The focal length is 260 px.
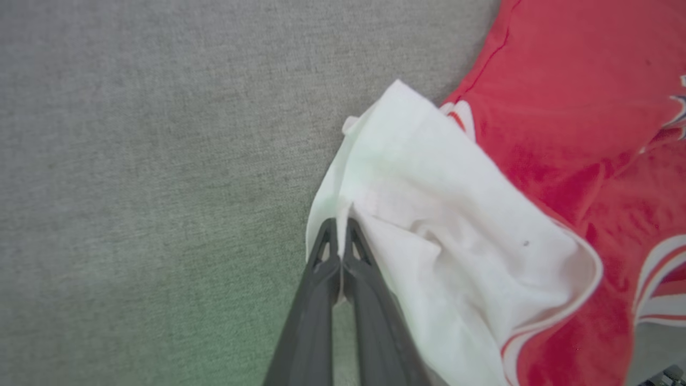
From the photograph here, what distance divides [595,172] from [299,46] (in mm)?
157

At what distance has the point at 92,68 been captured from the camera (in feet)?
0.366

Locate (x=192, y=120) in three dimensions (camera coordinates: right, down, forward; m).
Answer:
(-0.064, -0.028, 0.112)

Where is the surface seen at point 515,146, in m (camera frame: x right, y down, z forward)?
(0.082, -0.018, 0.122)

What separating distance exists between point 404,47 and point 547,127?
8.1cm

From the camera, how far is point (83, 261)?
99 millimetres

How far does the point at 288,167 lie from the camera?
0.376ft

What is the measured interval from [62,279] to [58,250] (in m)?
0.012

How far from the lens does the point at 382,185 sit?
107mm

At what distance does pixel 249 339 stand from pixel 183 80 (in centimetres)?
11.4

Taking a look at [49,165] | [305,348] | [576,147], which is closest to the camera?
[305,348]

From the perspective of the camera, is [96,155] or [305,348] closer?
[305,348]

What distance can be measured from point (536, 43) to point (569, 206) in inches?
3.50

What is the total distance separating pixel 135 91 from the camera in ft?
0.366

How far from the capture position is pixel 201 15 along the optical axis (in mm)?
123

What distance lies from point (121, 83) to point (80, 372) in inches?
4.67

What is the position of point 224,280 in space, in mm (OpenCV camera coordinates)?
(-47, 39, 106)

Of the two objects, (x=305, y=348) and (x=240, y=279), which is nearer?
(x=305, y=348)

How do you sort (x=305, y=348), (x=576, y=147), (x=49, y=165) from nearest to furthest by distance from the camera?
1. (x=305, y=348)
2. (x=49, y=165)
3. (x=576, y=147)

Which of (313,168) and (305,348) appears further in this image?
(313,168)

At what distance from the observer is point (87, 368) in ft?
0.313

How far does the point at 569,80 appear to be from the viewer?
0.138 meters

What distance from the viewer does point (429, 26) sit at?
0.452ft
